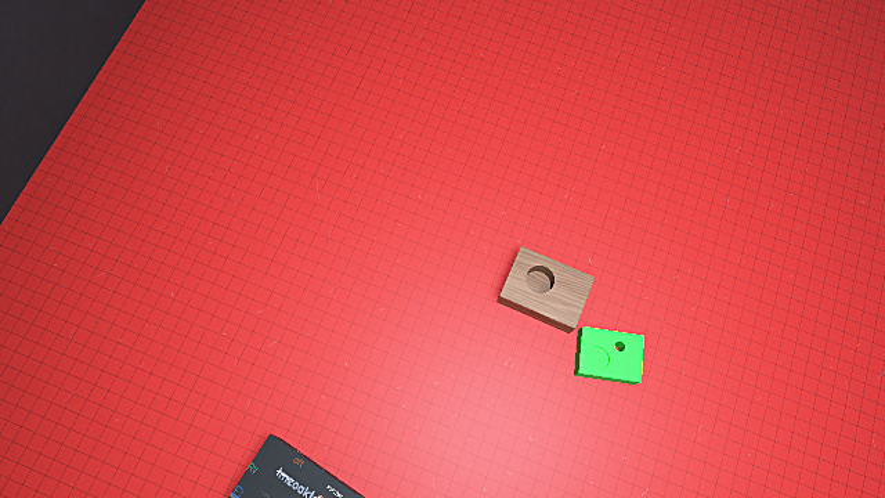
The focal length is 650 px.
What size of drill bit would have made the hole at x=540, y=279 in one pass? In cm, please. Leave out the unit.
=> 3
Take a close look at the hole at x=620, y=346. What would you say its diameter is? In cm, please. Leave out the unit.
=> 1
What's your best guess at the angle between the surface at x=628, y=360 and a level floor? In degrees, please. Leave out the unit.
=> 0
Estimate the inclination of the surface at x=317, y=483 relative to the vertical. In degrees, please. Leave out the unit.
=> 67
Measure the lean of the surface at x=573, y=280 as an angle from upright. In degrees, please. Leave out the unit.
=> 90
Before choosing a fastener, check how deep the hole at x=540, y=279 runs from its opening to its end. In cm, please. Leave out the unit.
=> 2
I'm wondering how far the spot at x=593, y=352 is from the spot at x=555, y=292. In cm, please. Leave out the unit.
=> 7
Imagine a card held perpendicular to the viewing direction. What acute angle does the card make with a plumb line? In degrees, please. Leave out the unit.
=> 72
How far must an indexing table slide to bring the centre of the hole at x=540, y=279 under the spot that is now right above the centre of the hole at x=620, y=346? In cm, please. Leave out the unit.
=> 10
